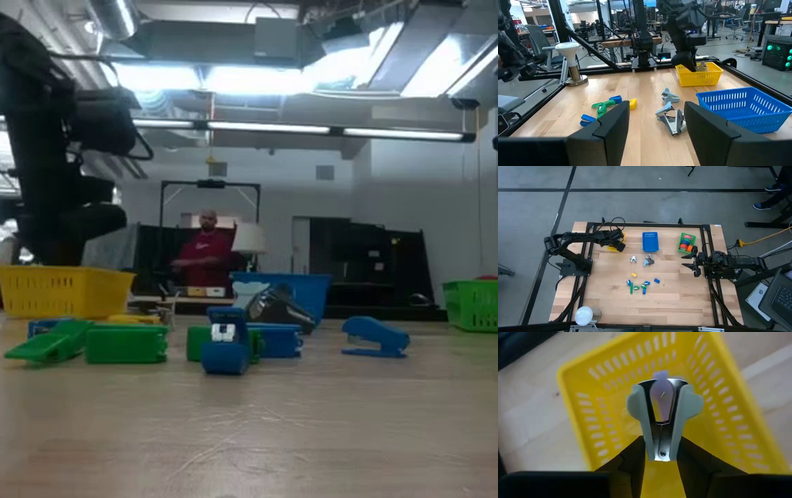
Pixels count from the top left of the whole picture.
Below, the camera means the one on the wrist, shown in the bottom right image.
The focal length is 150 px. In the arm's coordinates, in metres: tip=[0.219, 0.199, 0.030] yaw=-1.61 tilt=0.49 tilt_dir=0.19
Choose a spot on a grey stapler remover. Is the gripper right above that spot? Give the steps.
Grey stapler remover: at (646, 419)
Where the gripper would land: (660, 442)
Error right in the picture ≈ -0.008 m
Error up in the picture ≈ 0.015 m
Picture right, in the arm's axes = (cos(yaw), sin(yaw)) = (cos(-1.61), sin(-1.61)) = (-0.039, -0.999)
Picture up, in the arm's axes = (-sin(yaw), cos(yaw)) = (0.999, -0.039)
Move = error right × picture right + error up × picture up = -0.008 × (-0.039, -0.999) + 0.015 × (0.999, -0.039) = (0.015, 0.007) m
New position = tip + move = (0.219, 0.199) + (0.015, 0.007) = (0.234, 0.206) m
Length of the move = √(0.015² + 0.007²) = 0.017 m
Lined up (within 0.02 m)? 0.017 < 0.02, so yes
